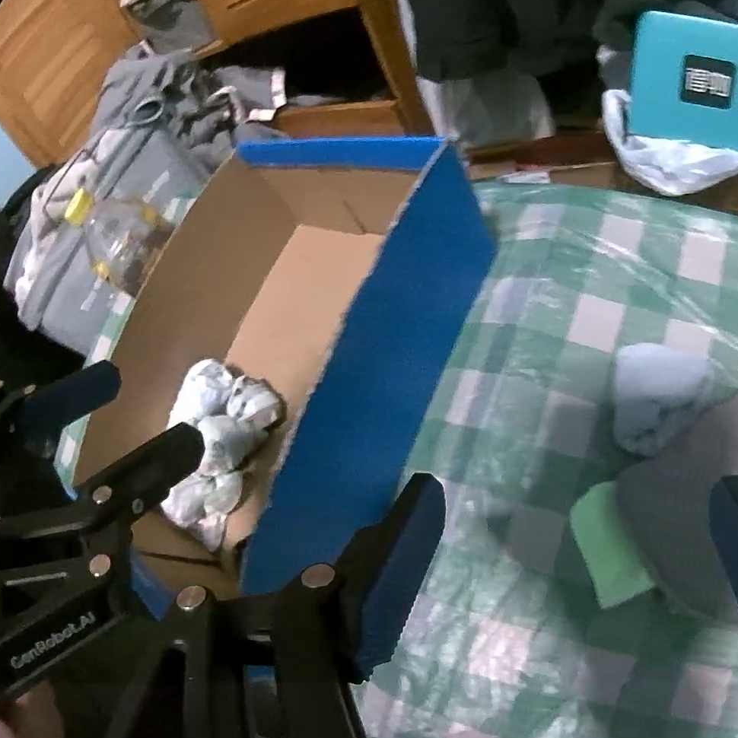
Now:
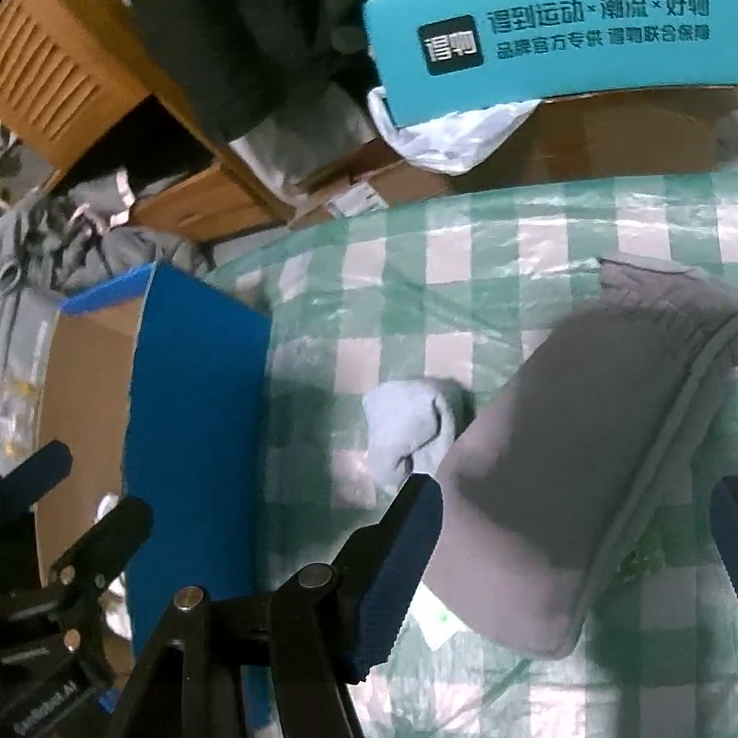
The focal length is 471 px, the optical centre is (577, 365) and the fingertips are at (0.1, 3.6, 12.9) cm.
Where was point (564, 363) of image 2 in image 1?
out of view
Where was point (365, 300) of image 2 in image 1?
[614, 268]
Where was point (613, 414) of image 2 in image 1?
out of view
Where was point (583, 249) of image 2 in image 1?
out of view
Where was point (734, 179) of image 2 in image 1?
out of view
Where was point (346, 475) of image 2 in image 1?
[565, 418]
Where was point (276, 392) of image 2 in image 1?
[494, 319]
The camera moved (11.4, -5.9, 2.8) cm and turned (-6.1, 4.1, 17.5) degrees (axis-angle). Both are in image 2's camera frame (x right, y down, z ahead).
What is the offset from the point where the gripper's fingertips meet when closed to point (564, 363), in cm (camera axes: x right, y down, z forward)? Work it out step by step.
Match in image 1: out of view, so can't triangulate
Depth ≈ 20.7 cm
Right of the camera = (x − centre x) × depth / focal length = (564 − 577) × 20.7 / 471 = -0.6 cm
Down from the camera = (y − centre y) × depth / focal length = (363 − 365) × 20.7 / 471 = -0.1 cm
Offset = (right, down, depth) − fingertips = (-0.6, -0.1, 20.7) − (0.1, 3.6, 12.9) = (-0.7, -3.7, 7.8) cm
Between the fingers? no
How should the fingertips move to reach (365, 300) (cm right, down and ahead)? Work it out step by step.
Match in image 1: (614, 268)
Lens distortion: too large to triangulate
Depth ≈ 27.9 cm
Right of the camera ≈ -13.7 cm
Down from the camera ≈ -4.2 cm
Offset = (right, down, depth) − fingertips = (-13.7, -4.2, 27.9) − (0.1, 3.6, 12.9) = (-13.8, -7.8, 15.0) cm
Between the fingers? no
